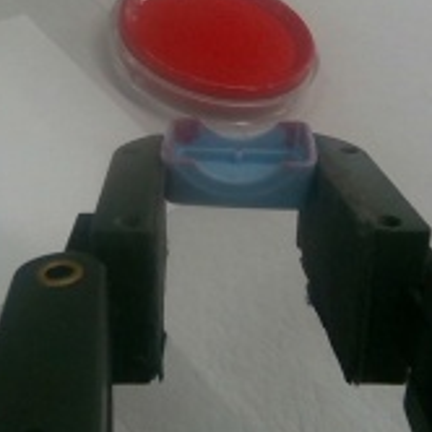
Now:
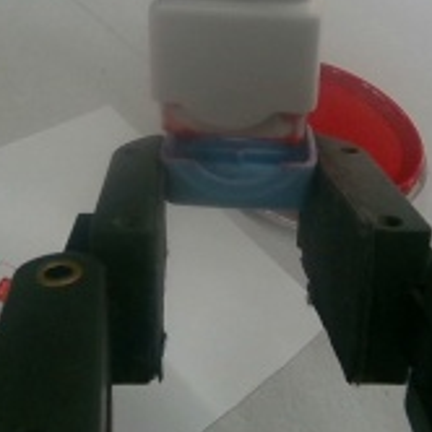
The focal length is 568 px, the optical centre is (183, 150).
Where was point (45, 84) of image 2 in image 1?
out of view
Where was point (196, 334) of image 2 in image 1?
[72, 199]
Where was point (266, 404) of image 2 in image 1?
hidden
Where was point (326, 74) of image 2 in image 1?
out of view
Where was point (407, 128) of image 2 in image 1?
[306, 36]
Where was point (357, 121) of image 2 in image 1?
[260, 29]
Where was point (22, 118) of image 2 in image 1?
out of view
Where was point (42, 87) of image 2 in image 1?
out of view
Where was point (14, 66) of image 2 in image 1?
out of view
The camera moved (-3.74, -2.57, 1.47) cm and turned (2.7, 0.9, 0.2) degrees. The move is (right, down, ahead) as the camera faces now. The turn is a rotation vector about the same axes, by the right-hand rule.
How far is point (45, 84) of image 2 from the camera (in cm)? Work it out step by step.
Match in image 1: out of view, so can't triangulate
Estimated depth: about 20.7 cm
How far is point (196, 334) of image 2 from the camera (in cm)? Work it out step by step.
Match in image 1: (72, 199)
Lens distortion: small
Without the rotation = (72, 199) rotated by (-2.7, -0.9, -0.2) degrees = (62, 227)
Disparity in x = 62 - 196 = -134 px
Pixels from centre = 62 - 183 = -121 px
Depth = (focal length * move right - pixels from centre * move ahead) / disparity = (568 * (-3.74) - (-121) * 1.47) / (-134) = (-2124.32 - (-177.87)) / (-134) = -1946.45 / (-134) = 14.5 cm
